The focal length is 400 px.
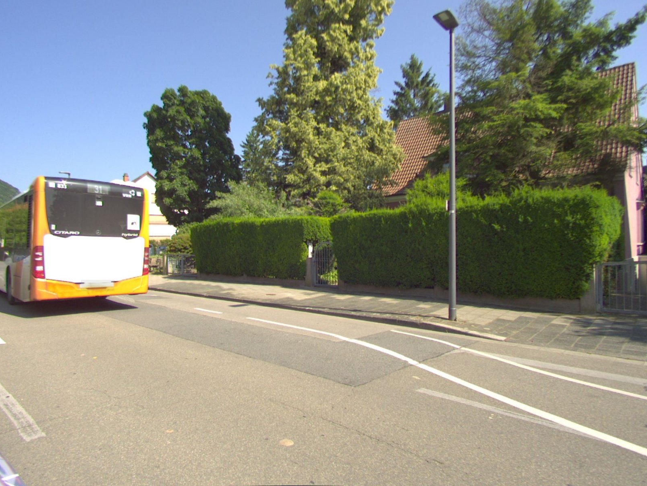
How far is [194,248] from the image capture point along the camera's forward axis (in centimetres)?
1802

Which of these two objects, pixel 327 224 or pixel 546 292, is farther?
pixel 327 224

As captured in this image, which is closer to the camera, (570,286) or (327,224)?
(570,286)

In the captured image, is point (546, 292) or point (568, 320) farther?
point (546, 292)

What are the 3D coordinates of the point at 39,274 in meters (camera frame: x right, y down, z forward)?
(-5.71, 0.61, 7.76)

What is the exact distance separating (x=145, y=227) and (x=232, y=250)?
6.85 meters

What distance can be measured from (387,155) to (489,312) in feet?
56.8

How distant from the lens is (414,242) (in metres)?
10.9

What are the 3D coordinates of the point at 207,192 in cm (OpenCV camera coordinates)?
(-861, -363, 2943)

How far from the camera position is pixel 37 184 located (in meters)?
8.08

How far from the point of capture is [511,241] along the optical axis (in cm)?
937

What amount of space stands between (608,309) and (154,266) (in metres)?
10.0

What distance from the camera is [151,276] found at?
30.8ft

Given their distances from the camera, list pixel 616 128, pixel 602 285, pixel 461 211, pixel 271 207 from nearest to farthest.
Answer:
pixel 602 285 < pixel 461 211 < pixel 616 128 < pixel 271 207

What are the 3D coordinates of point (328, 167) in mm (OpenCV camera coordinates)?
(245, -3794, 20905)

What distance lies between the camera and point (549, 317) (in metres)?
8.26

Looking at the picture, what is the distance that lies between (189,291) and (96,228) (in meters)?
5.37

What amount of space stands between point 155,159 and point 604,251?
28863 millimetres

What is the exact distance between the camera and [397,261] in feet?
37.0

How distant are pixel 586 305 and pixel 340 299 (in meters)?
5.46

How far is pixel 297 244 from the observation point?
1379 cm

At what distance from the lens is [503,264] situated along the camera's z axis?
9.55 m

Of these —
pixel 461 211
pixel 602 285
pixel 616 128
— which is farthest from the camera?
pixel 616 128
